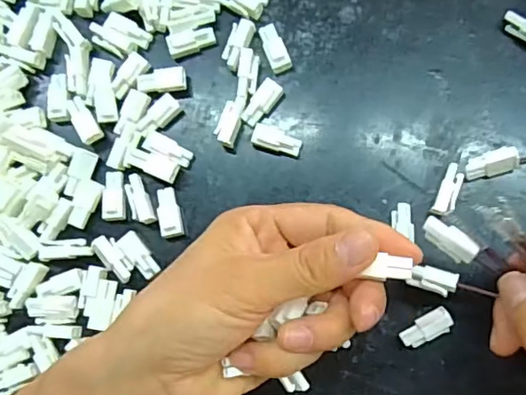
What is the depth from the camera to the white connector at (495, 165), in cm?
27.6
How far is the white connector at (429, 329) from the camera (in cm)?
27.0
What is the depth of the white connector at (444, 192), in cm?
27.6
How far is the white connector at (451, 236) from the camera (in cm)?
24.2
